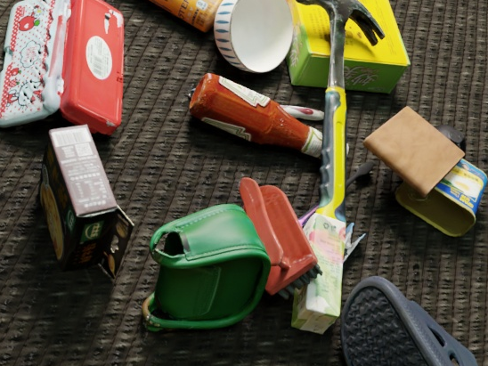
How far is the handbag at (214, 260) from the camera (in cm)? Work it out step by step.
Opposite edges: (151, 257), (268, 257)
True size across the view ≈ 11.7 cm
Size in pixels = 268 - 151 = 117 px
Focal length ≈ 820 px
Distance = focal length · true size / size in pixels = 820 · 11.7 / 117 = 82.0 cm
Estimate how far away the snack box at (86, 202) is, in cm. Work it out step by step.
Opposite edges: (65, 127), (113, 279)
True size across the view ≈ 16.1 cm
Size in pixels = √((113 - 65)² + (279 - 127)²) = 159 px
Distance = focal length · true size / size in pixels = 820 · 16.1 / 159 = 83.0 cm
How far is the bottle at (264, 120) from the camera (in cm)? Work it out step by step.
Opposite edges: (191, 95), (323, 143)
True size across the view ≈ 17.5 cm
Size in pixels = √((323 - 191)² + (143 - 95)²) = 140 px
Distance = focal length · true size / size in pixels = 820 · 17.5 / 140 = 102.5 cm
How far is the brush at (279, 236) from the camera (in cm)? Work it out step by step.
Opposite edges: (245, 177), (277, 294)
True size across the view ≈ 13.3 cm
Size in pixels = √((277 - 245)² + (294 - 177)²) = 121 px
Distance = focal length · true size / size in pixels = 820 · 13.3 / 121 = 90.1 cm
